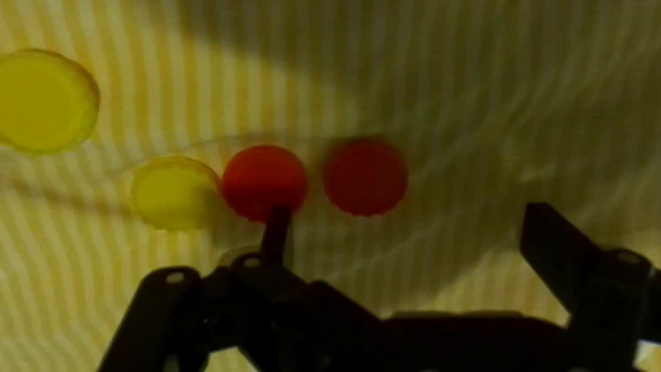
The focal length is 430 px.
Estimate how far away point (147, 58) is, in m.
0.137
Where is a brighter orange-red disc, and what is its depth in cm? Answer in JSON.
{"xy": [264, 179], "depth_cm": 15.2}
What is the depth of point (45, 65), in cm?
13.2
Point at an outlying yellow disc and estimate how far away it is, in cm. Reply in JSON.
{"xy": [38, 101], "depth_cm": 13.4}
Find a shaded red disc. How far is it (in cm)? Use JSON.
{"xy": [366, 177], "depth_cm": 15.2}
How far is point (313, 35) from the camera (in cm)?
13.8
